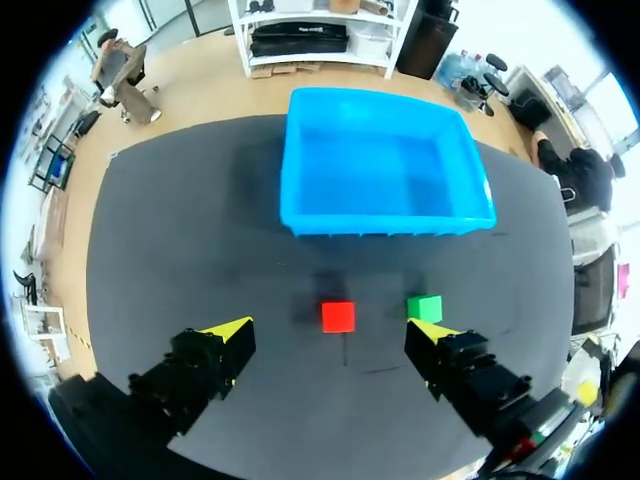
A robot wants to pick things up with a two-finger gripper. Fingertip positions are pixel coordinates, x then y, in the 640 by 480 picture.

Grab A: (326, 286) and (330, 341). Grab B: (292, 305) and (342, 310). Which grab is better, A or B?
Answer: A

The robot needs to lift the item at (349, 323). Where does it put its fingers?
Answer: [[310, 314], [360, 313]]

